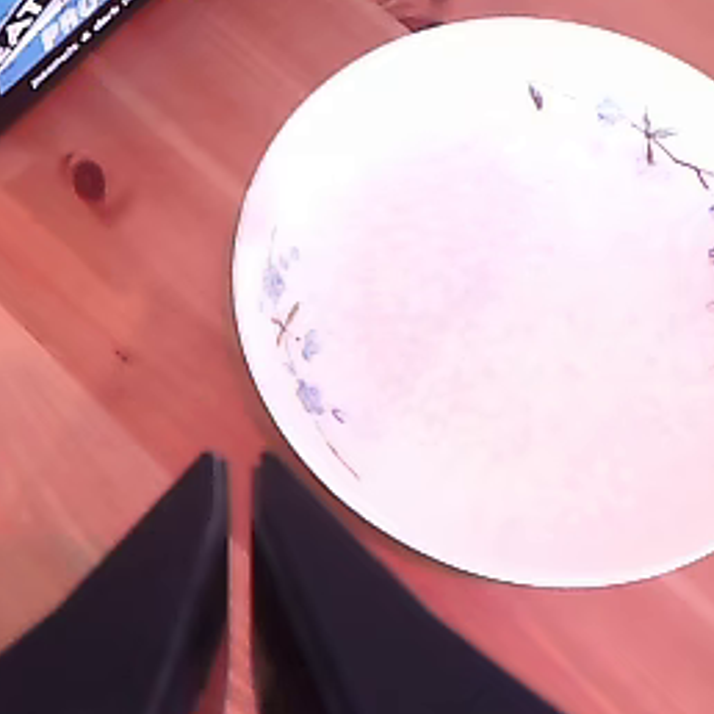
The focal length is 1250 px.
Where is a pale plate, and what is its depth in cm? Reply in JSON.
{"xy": [541, 278], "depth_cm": 43.2}
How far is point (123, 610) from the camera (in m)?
0.096
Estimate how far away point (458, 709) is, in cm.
8.2
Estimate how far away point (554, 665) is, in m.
0.390
